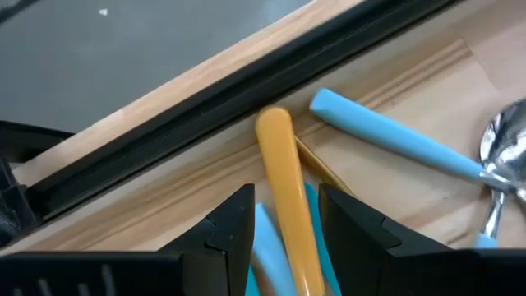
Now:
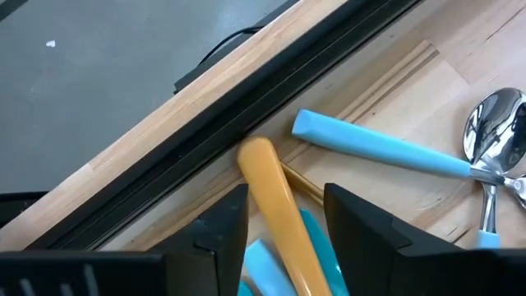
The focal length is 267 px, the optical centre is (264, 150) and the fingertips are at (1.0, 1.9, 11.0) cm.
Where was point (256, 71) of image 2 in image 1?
[285, 45]
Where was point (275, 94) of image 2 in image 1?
[300, 69]
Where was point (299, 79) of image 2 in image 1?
[326, 57]
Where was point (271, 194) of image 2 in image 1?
[280, 162]
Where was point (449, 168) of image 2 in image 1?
[460, 168]
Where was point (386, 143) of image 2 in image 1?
[401, 134]
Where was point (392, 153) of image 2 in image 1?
[405, 145]
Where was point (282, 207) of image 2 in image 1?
[288, 180]
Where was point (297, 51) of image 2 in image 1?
[329, 31]
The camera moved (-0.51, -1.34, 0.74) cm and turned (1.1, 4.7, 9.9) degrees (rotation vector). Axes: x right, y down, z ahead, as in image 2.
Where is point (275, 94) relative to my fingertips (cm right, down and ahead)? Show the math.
Same point in image 1: (300, 69)
Lens distortion: small
With the camera's turn undone = (300, 69) rotated by (-1.1, -4.7, -9.9) degrees = (264, 72)
Parallax in y = 72 - 94 = -22 px
Pixels from centre = 72 - 150 = -78 px
Depth = (focal length * move down - pixels from centre * move ahead) / parallax = (267 * (-1.34) - (-78) * 0.74) / (-22) = (-357.78 - (-57.72)) / (-22) = -300.06 / (-22) = 13.6 cm
Right of the camera = (x - centre x) * depth / focal length = (275 - 264) * 13.6 / 267 = 0.6 cm
Down from the camera = (y - centre y) * depth / focal length = (94 - 150) * 13.6 / 267 = -2.9 cm
Offset = (right, down, depth) - fingertips = (0.6, -2.9, 13.6) - (1.0, 1.9, 11.0) = (-0.4, -4.8, 2.6) cm
Between the fingers? no
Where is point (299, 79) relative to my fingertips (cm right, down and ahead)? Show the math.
Same point in image 1: (326, 57)
Lens distortion: small
With the camera's turn undone = (326, 57) rotated by (-1.1, -4.7, -9.9) degrees = (287, 57)
Parallax in y = 57 - 79 = -22 px
Pixels from centre = 57 - 150 = -93 px
Depth = (focal length * move down - pixels from centre * move ahead) / parallax = (267 * (-1.34) - (-93) * 0.74) / (-22) = (-357.78 - (-68.82)) / (-22) = -288.96 / (-22) = 13.1 cm
Right of the camera = (x - centre x) * depth / focal length = (299 - 264) * 13.1 / 267 = 1.7 cm
Down from the camera = (y - centre y) * depth / focal length = (79 - 150) * 13.1 / 267 = -3.5 cm
Offset = (right, down, depth) - fingertips = (1.7, -3.5, 13.1) - (1.0, 1.9, 11.0) = (0.7, -5.4, 2.1) cm
Between the fingers? no
